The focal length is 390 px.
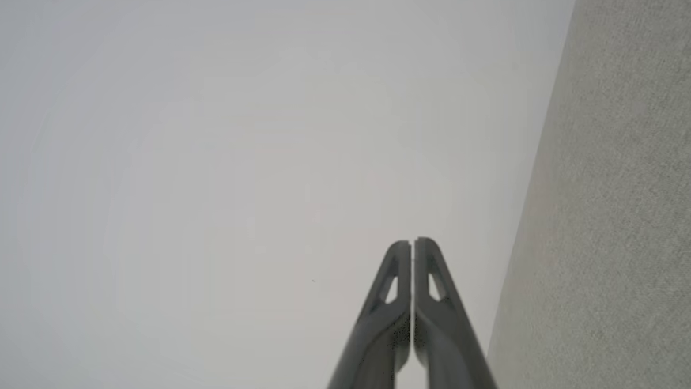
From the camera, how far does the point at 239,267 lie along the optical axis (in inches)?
28.89

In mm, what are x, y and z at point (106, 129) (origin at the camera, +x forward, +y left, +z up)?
(619, 346, 96)

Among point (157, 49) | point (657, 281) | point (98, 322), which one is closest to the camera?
point (657, 281)

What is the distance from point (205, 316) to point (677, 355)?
0.761 m

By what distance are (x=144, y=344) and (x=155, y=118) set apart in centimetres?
45.6

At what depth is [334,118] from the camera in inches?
23.62

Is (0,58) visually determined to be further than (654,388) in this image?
Yes

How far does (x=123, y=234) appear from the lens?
2.332ft

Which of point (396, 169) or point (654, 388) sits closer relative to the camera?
point (654, 388)

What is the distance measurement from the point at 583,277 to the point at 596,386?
0.238 ft

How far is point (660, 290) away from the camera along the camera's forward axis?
180 mm

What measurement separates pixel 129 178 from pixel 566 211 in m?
0.628

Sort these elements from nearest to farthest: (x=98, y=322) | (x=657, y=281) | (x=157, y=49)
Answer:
(x=657, y=281) → (x=157, y=49) → (x=98, y=322)

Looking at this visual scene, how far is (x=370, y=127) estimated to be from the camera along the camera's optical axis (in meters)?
0.598

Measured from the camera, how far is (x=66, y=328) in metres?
0.793

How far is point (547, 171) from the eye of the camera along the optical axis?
0.351 m

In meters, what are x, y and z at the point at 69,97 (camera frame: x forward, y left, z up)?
(0.597, 0.385, 0.137)

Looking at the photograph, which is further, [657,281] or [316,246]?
[316,246]

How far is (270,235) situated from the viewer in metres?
0.698

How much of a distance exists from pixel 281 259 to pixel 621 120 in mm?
585

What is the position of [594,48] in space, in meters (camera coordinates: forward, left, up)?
(0.262, -0.184, 0.109)

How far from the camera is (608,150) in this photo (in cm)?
23.2

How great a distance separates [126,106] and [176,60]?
0.107m
